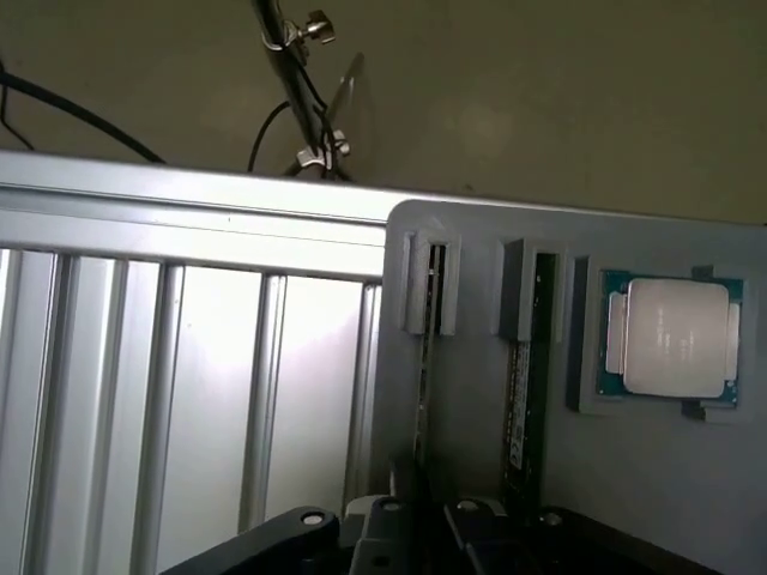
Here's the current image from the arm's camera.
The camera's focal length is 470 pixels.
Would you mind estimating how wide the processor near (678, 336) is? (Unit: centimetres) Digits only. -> 5.2
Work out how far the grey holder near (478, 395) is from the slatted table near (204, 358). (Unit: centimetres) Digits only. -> 10.7
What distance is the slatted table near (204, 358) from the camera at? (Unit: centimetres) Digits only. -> 18.3
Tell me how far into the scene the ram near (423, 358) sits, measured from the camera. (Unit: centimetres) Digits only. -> 17.3
